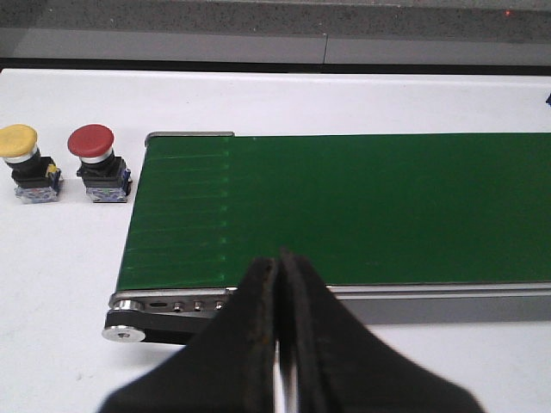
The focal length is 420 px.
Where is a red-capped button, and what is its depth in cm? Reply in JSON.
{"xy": [90, 141], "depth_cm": 36.7}
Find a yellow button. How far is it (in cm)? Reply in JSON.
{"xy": [18, 138], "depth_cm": 36.7}
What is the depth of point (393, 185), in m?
0.352
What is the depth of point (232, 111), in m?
0.507
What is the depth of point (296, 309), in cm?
8.8
